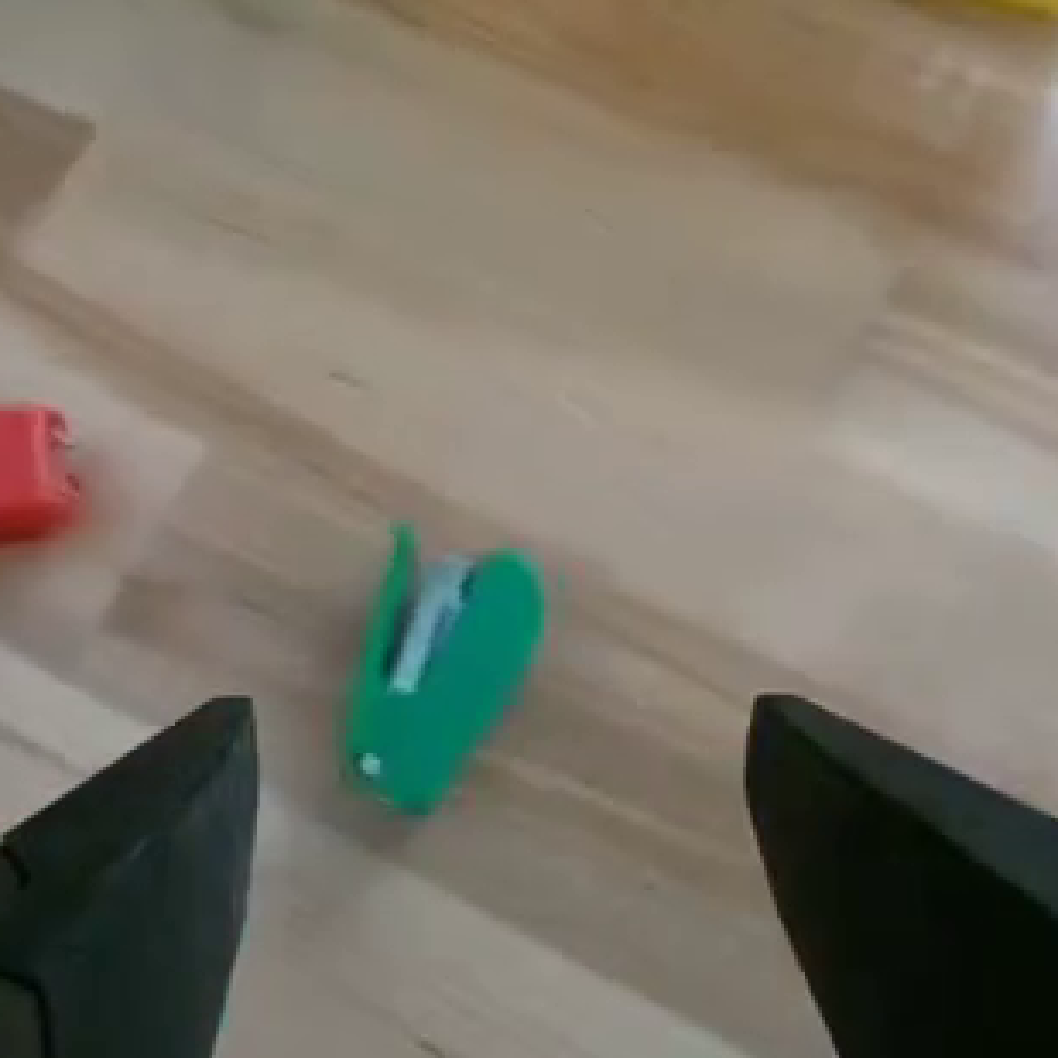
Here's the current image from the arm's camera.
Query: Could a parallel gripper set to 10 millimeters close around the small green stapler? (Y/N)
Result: N
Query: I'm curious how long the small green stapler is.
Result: about 36 millimeters
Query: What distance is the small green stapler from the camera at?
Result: about 159 millimeters
